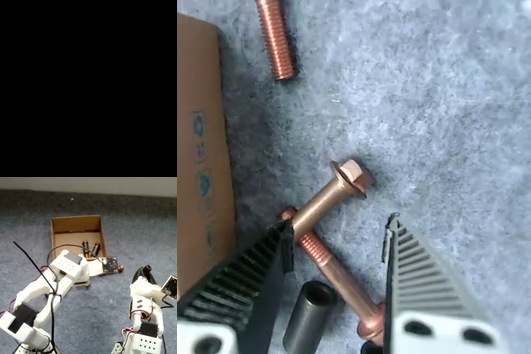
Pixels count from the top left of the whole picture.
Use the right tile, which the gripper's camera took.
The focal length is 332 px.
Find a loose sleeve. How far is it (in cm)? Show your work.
Location: (310, 317)
Endpoints: (292, 313), (325, 326)
Span in pixels = √((325 − 292)² + (326 − 313)²) = 35 px
Physical span ≈ 1.7 cm
Distance from the camera = focal length × physical span / span in pixels = 332 × 1.7 / 35 = 16.1 cm
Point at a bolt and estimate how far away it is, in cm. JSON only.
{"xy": [276, 44], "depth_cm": 12.7}
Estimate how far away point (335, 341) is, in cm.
17.4
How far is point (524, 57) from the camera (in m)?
0.119
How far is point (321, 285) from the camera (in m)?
0.160
